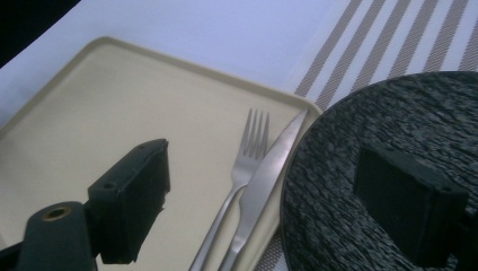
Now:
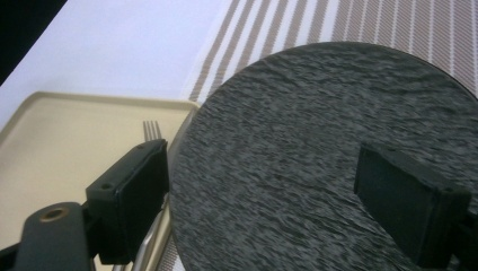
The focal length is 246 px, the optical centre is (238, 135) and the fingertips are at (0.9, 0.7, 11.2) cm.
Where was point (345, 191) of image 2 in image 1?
out of view
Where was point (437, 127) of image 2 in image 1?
out of view
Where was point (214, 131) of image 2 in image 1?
[340, 144]
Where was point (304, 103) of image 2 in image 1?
[463, 142]
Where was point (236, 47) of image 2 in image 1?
[358, 51]
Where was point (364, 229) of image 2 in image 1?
out of view
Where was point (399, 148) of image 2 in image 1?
out of view
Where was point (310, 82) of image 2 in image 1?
[474, 119]
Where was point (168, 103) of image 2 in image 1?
[273, 92]
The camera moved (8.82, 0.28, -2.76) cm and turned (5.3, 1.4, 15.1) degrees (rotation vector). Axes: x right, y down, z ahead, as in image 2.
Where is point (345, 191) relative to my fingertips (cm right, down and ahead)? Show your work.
Match in image 1: out of view, so can't triangulate
Estimated depth ≈ 15.4 cm
Right of the camera = (x − centre x) × depth ÷ focal length = (345 − 238) × 15.4 ÷ 246 = 6.7 cm
Down from the camera = (y − centre y) × depth ÷ focal length = (191 − 135) × 15.4 ÷ 246 = 3.5 cm
Offset = (right, down, depth) − fingertips = (6.7, 3.5, 15.4) − (0.9, 0.7, 11.2) = (5.8, 2.8, 4.2) cm
Between the fingers? no
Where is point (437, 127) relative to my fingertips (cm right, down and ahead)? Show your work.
Match in image 1: out of view, so can't triangulate
Estimated depth ≈ 14.3 cm
Right of the camera = (x − centre x) × depth ÷ focal length = (437 − 238) × 14.3 ÷ 246 = 11.6 cm
Down from the camera = (y − centre y) × depth ÷ focal length = (127 − 135) × 14.3 ÷ 246 = -0.5 cm
Offset = (right, down, depth) − fingertips = (11.6, -0.5, 14.3) − (0.9, 0.7, 11.2) = (10.7, -1.2, 3.1) cm
Between the fingers? no
